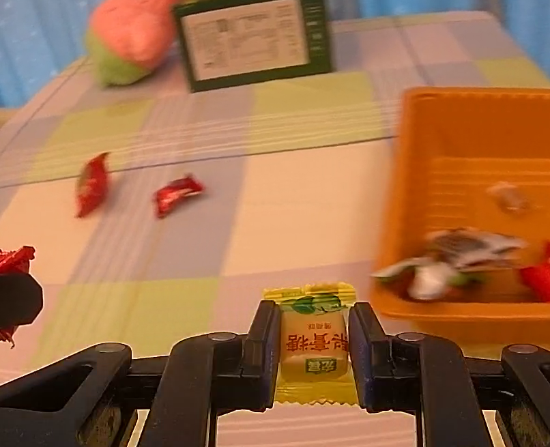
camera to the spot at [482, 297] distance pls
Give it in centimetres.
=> 33.7 cm
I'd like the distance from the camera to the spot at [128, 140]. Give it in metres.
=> 0.620 m
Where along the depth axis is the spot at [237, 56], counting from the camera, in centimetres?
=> 65.5 cm
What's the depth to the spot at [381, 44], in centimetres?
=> 71.3 cm
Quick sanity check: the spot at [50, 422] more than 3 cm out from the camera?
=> yes
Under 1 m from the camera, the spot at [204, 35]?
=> yes
